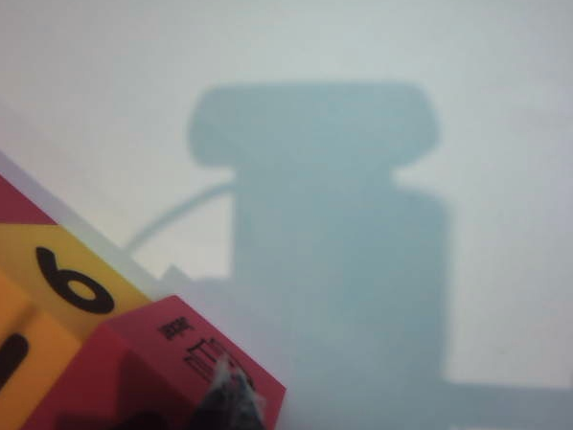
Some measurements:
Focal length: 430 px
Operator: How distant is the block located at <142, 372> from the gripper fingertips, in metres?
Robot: 0.023 m
